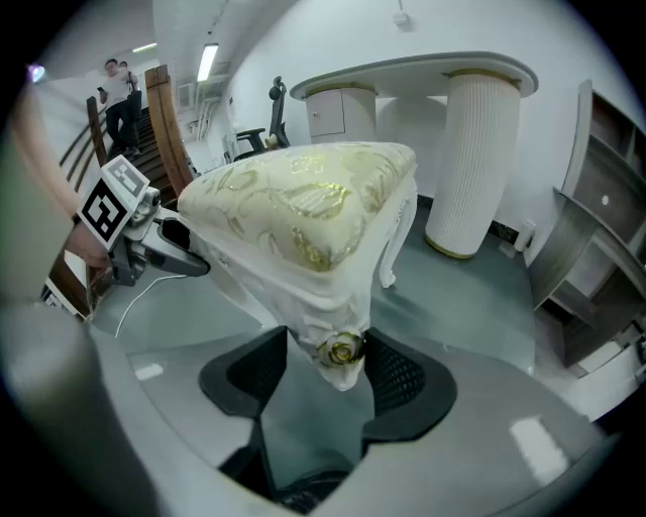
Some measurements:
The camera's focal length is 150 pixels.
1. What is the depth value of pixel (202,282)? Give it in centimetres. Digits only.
63.5
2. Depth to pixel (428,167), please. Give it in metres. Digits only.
0.815
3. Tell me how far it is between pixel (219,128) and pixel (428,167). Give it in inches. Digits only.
216.3
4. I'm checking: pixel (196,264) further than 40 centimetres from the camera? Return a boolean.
false
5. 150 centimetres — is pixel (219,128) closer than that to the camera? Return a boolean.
false
